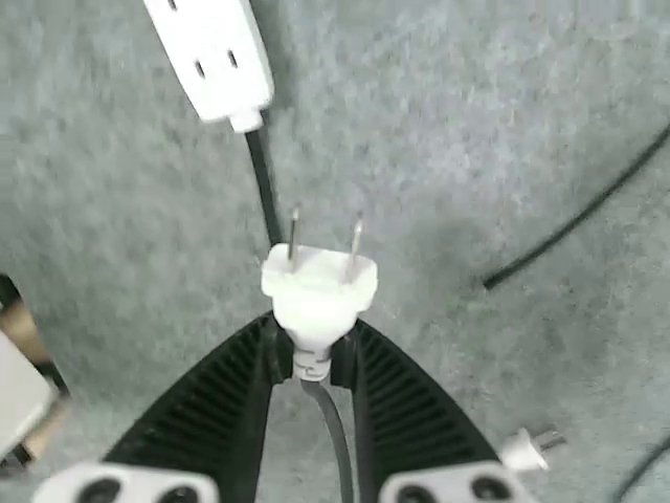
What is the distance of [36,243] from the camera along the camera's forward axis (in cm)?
20.9

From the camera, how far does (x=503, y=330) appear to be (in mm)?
232

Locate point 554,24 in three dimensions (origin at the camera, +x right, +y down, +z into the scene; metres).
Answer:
(0.077, -0.083, 0.173)

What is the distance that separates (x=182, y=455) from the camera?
0.081 m

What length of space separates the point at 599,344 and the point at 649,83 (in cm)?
12.3

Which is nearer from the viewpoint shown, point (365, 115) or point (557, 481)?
point (365, 115)

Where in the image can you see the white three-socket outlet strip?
(209,52)

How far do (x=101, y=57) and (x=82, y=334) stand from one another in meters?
0.129

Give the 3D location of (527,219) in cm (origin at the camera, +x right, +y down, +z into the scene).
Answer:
(8.0, -1.4, 20.6)

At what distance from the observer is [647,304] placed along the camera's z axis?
22.6cm

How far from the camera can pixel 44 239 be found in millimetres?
208

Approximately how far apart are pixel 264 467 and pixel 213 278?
0.124m

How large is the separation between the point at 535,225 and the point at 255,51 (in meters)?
0.136

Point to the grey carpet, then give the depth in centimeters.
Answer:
(503,126), 18.9 centimeters

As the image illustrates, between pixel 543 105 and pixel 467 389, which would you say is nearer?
pixel 543 105

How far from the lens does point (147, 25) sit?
17.2cm

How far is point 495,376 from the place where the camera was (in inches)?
9.59

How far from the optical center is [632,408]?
25.4 centimetres

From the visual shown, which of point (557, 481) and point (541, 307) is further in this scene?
point (557, 481)
